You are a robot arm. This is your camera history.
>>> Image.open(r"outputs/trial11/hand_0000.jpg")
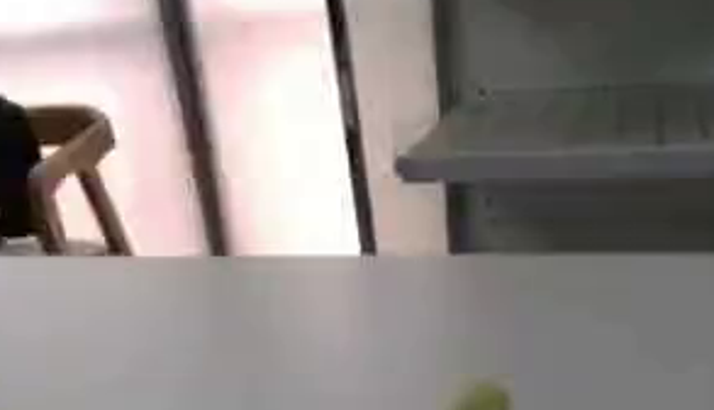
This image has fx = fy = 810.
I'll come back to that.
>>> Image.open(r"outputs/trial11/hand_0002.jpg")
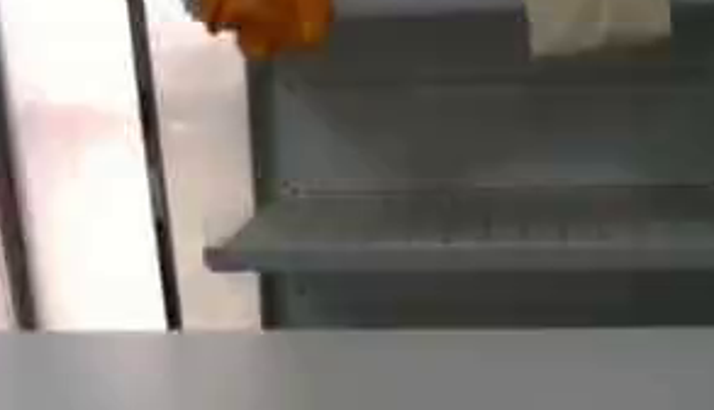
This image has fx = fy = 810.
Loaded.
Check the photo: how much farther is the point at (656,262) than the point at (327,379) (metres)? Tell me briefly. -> Around 0.56 m, I think.
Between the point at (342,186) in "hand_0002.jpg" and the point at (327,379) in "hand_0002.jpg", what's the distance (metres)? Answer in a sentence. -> It comes to 1.03 m.
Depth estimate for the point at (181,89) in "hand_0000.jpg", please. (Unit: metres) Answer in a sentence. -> The point at (181,89) in "hand_0000.jpg" sits about 1.96 m away.
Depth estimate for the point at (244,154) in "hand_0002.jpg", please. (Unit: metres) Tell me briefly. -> 1.81 m, roughly.
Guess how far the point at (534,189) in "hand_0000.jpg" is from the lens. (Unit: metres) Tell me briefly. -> Approximately 1.45 m.
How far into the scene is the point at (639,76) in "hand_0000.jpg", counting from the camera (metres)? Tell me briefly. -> 1.35 m, roughly.
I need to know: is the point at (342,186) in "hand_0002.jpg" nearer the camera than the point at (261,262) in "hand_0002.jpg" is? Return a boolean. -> False
